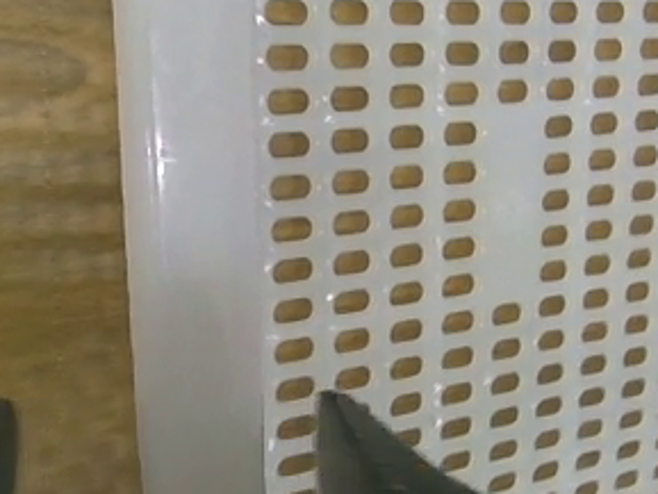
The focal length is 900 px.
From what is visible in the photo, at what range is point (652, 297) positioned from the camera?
10.69 inches

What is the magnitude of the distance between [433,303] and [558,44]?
7.4cm

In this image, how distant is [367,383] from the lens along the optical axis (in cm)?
22.8

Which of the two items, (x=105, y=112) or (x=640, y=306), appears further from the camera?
(x=640, y=306)

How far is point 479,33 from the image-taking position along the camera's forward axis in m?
0.232

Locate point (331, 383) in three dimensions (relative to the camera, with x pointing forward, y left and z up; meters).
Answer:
(0.221, 0.000, -0.033)

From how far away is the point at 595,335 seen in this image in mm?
263

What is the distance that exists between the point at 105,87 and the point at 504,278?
116 millimetres

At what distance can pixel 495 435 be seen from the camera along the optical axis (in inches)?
9.84

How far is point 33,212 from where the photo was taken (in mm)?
184

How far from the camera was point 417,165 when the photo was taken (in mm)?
228

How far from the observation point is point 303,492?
8.66 inches

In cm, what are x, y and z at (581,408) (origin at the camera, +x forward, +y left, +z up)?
(26.3, -7.0, -4.6)

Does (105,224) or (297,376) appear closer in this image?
(105,224)

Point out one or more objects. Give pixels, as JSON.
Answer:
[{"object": "white basket", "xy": [158, 420]}]

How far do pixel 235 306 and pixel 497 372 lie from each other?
0.118 metres

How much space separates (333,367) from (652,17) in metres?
0.128

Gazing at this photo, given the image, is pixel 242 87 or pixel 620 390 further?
pixel 620 390
